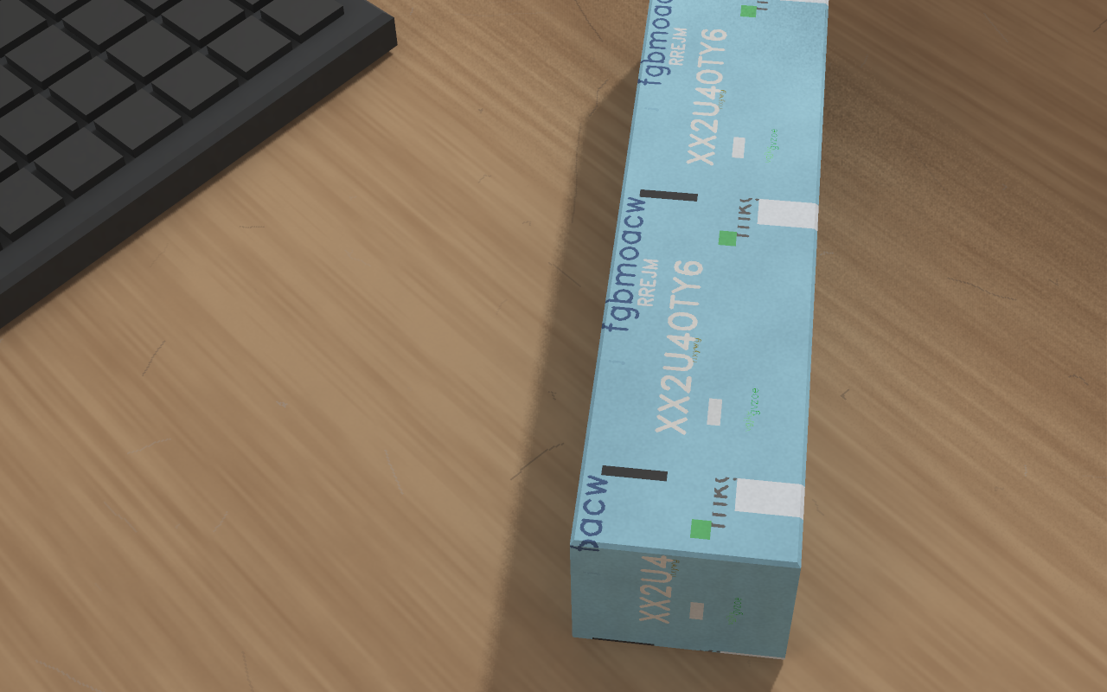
Q: What's the depth of the box seen at column 707, row 337 in this frame, in centimetres?
A: 36.2 cm
Q: Depth ordering question: the spot at pixel column 378, row 261 in front of the spot at pixel column 660, row 458 relative to the camera? (Y/N)
A: N
Q: Find the real distance, not the image one, between the box seen at column 707, row 337 and the spot at pixel column 304, row 168. (Unit: centimetres)
A: 13.9 cm
